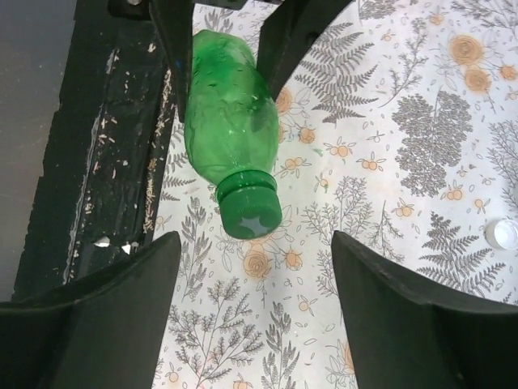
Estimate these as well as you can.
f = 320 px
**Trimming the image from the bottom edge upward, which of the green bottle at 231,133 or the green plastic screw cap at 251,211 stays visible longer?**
the green bottle

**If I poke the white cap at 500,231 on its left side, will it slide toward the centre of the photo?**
no

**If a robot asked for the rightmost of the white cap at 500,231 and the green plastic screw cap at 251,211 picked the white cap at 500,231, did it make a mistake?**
no

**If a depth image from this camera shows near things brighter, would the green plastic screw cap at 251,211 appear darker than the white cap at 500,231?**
no

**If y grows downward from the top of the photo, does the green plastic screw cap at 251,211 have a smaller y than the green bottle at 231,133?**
no

